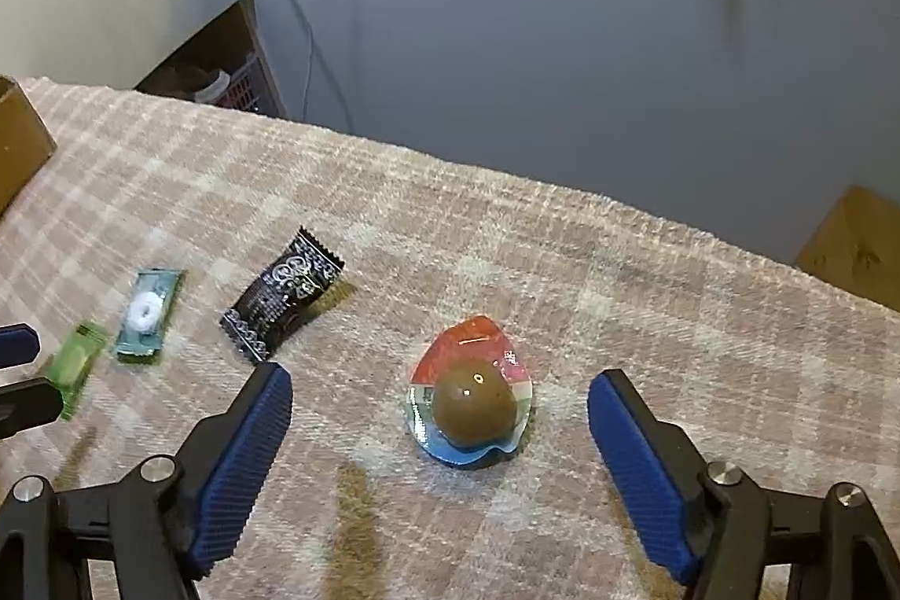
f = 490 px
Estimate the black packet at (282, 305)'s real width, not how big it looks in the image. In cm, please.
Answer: The black packet at (282, 305): about 2.4 cm.
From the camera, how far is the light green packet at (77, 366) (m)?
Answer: It's about 0.169 m away.
